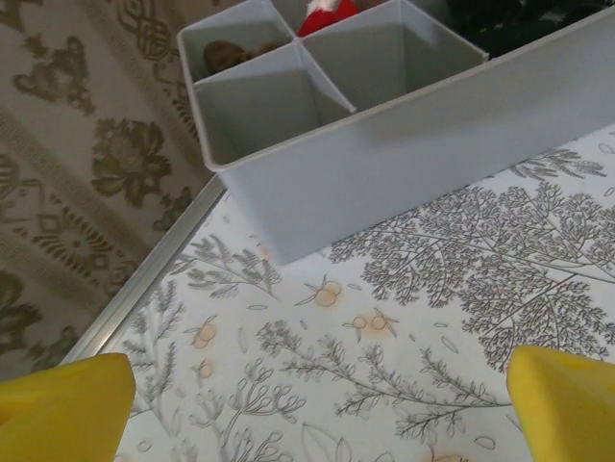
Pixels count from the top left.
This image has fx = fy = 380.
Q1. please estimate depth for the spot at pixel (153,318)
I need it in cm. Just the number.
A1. 21.3

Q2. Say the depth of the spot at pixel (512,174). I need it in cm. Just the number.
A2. 21.0

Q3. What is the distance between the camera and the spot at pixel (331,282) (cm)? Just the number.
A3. 19.9

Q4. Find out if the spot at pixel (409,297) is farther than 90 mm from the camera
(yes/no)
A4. Yes.

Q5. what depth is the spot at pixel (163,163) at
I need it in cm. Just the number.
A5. 30.2

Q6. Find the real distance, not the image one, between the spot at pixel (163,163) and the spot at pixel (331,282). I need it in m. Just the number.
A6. 0.185

